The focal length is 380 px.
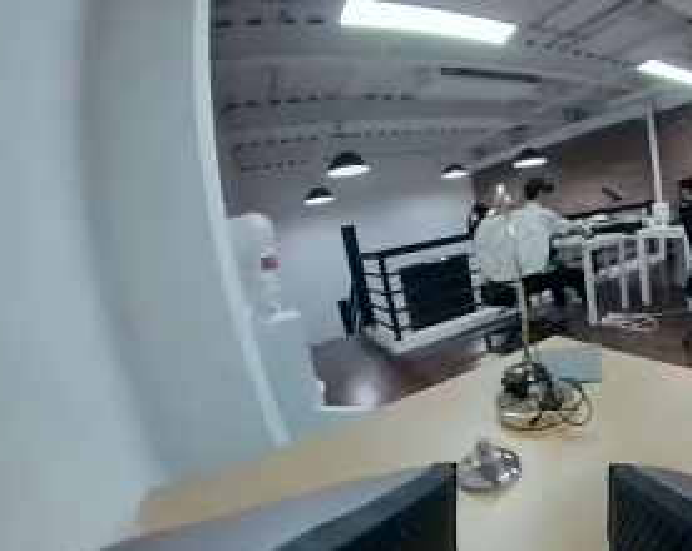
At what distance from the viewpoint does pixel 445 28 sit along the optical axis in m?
2.20

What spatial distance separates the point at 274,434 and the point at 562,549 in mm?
915

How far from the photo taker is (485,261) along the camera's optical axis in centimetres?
58.0

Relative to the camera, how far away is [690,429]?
1.180 ft

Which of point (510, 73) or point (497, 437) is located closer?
point (497, 437)

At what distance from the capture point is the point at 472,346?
3171 millimetres

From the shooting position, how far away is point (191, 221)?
1020mm

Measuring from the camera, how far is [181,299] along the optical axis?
3.319 ft

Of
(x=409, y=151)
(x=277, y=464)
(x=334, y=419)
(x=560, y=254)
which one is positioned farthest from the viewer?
(x=409, y=151)

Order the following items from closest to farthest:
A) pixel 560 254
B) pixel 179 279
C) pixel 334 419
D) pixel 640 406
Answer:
pixel 640 406 → pixel 179 279 → pixel 334 419 → pixel 560 254

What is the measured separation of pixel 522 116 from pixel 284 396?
4785mm

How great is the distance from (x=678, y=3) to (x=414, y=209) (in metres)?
4.34

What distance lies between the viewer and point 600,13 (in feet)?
8.77

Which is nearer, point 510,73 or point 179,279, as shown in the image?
point 179,279

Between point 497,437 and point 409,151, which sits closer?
point 497,437

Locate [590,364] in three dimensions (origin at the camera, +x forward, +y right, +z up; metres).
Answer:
(0.665, 0.496, -0.193)

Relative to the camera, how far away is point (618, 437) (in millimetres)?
426

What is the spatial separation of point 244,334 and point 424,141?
5.09 m

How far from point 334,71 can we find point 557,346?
13.683ft

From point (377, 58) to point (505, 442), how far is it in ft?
11.63

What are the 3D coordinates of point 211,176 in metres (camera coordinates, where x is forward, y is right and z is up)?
(1.240, -0.419, 0.296)

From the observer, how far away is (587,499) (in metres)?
0.35

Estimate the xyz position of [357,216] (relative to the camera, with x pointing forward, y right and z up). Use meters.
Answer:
(5.985, 0.151, 0.892)
